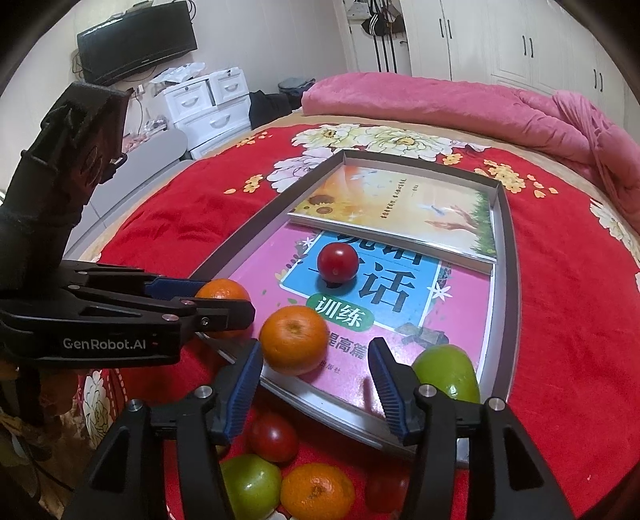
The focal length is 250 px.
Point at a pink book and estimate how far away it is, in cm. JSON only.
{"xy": [440, 315], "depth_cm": 15.6}
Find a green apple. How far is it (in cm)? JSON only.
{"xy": [448, 372], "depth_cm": 9.1}
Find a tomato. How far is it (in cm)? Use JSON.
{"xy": [336, 262], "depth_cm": 17.2}
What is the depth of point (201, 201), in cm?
32.5
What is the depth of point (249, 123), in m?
1.31
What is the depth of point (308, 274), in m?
0.20
